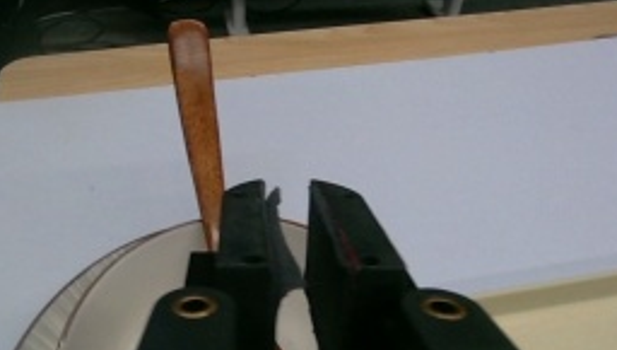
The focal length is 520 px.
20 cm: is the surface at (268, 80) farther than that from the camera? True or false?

True.

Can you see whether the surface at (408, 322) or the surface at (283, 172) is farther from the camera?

surface at (283, 172)

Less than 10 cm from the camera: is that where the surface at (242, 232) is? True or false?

True.

